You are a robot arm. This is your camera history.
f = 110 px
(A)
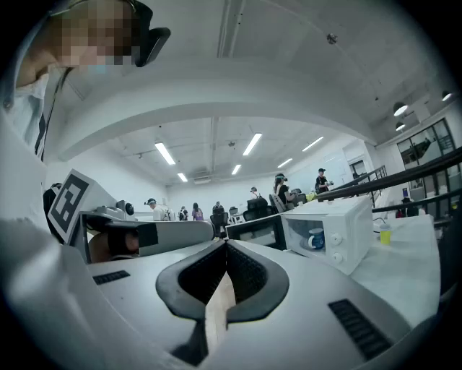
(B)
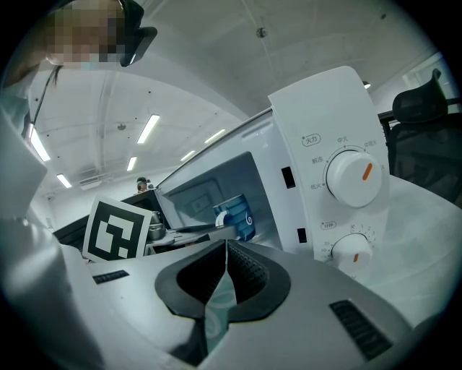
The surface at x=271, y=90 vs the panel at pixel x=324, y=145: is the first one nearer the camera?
no
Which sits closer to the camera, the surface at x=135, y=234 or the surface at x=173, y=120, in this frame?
the surface at x=135, y=234
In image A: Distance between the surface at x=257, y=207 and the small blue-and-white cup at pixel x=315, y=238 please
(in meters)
1.20 metres
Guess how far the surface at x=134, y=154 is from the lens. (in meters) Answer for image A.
2.83 metres
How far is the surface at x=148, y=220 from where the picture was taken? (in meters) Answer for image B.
0.12 metres
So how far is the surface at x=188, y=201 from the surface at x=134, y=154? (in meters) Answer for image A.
3.10 metres
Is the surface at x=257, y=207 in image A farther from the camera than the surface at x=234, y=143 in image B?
yes
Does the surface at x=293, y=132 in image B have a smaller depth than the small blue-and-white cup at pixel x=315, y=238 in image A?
yes
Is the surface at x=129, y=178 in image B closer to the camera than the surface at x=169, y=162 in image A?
no
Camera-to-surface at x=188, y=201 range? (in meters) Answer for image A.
5.09 metres
